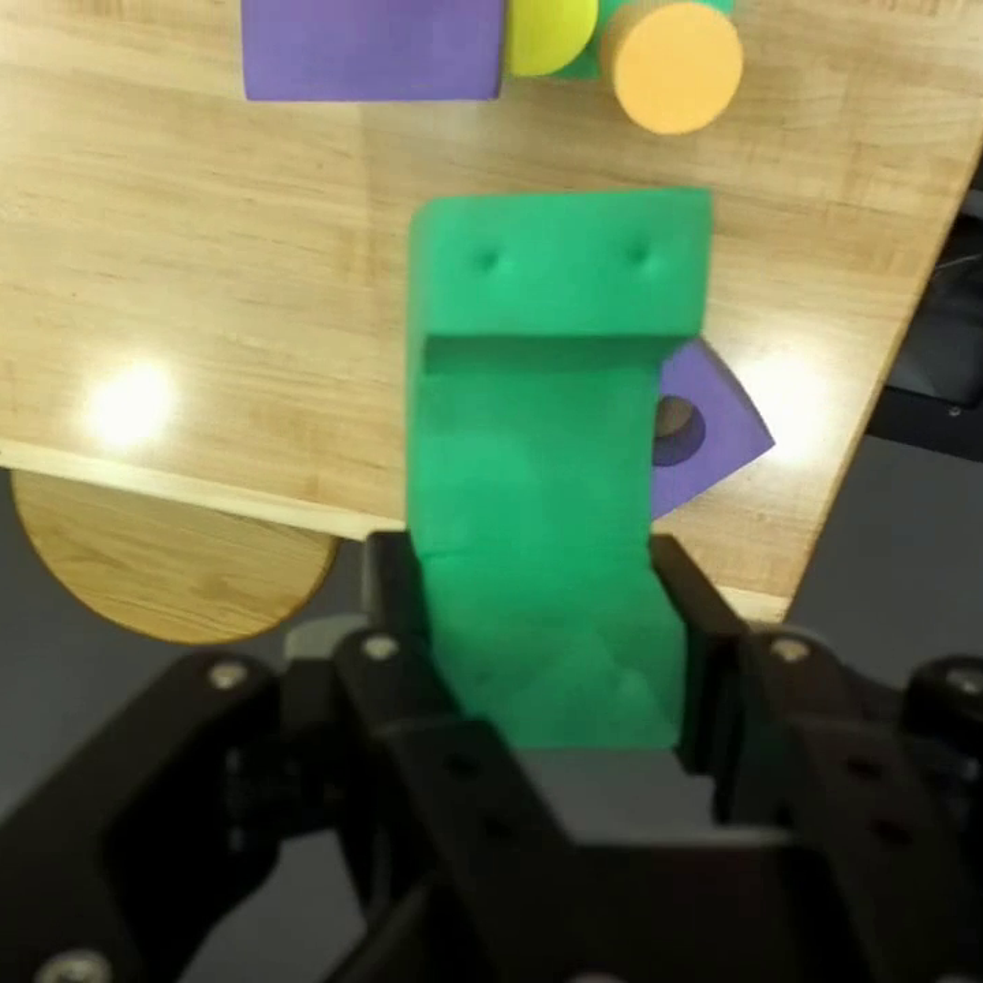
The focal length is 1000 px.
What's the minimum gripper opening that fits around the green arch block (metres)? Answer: I'd estimate 0.038 m.
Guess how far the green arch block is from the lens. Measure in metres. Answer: It's 0.153 m away.
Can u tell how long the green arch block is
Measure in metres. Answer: I'd say 0.077 m.
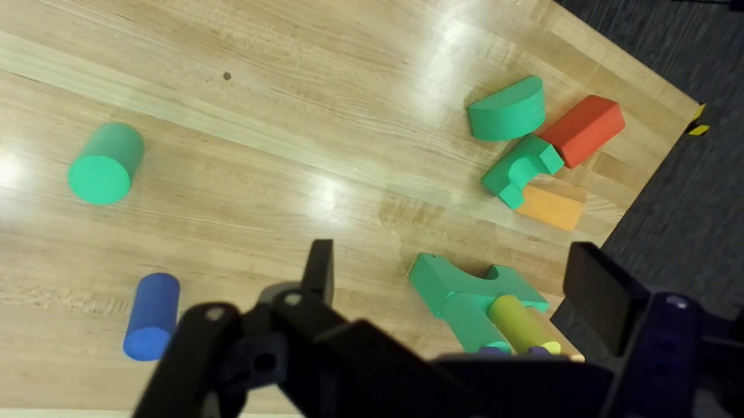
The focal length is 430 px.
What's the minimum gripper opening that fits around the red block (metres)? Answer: I'd estimate 0.052 m.
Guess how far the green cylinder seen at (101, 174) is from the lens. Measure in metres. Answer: It's 0.285 m away.
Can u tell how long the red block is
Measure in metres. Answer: I'd say 0.078 m.
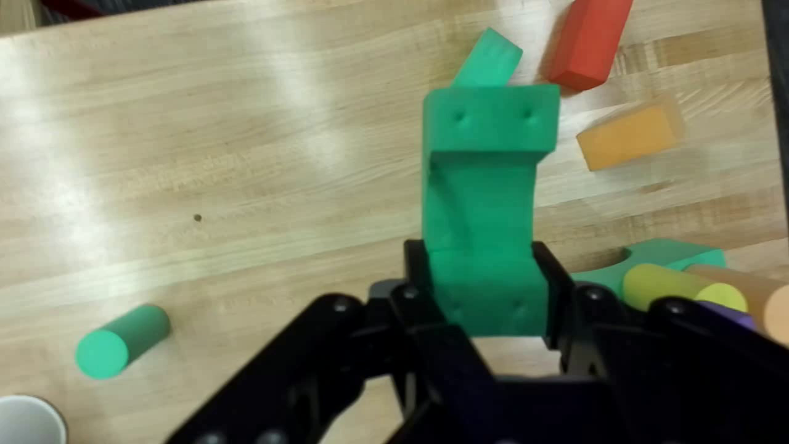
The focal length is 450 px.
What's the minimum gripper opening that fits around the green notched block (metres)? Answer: I'd estimate 0.037 m.
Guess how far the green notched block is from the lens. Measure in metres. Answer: It's 0.151 m away.
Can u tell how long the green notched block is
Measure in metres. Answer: I'd say 0.077 m.
